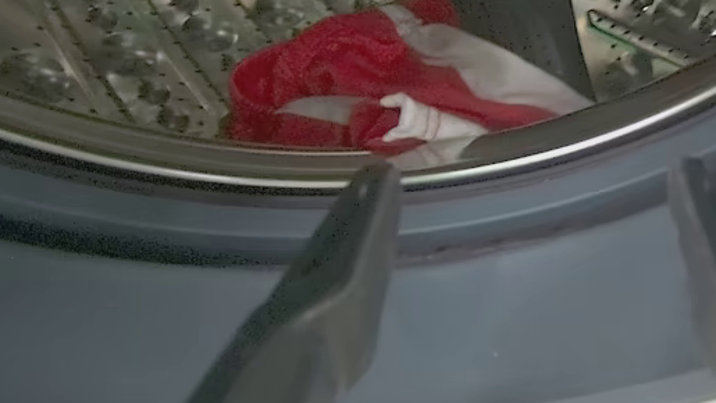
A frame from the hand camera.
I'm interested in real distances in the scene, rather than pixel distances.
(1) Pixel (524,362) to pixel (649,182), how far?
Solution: 0.072 metres.
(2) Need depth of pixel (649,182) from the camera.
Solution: 0.211 metres.
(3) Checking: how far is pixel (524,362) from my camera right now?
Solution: 0.194 metres.
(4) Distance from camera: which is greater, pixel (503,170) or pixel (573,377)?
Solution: Pixel (503,170).
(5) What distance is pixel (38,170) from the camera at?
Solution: 0.205 metres.
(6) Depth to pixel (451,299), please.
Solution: 0.211 metres.
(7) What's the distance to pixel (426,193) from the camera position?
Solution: 0.232 metres.
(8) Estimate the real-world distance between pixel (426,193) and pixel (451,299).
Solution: 0.039 metres.
